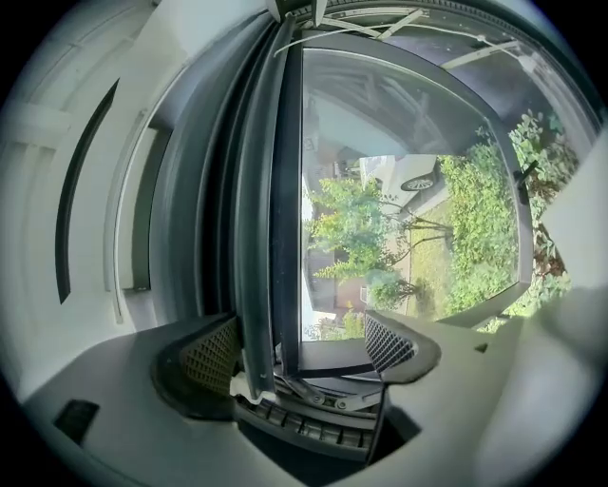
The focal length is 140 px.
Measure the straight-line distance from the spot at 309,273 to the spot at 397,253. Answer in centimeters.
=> 11.2
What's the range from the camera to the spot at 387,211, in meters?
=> 0.148
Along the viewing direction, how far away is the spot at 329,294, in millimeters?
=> 187
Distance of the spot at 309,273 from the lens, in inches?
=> 7.5
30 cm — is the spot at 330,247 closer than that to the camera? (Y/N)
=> Y
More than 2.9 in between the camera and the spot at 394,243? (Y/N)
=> Y
